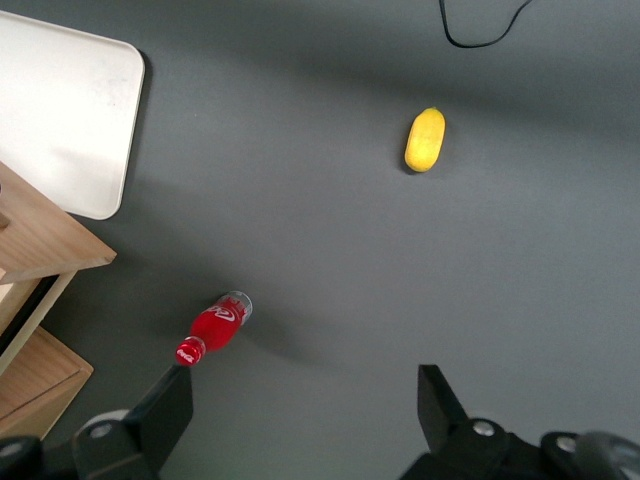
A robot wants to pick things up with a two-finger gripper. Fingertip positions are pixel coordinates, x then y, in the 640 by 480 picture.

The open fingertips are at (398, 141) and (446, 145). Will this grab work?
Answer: Yes

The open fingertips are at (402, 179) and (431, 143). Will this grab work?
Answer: No

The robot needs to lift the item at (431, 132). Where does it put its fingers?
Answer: [[401, 135], [444, 145]]

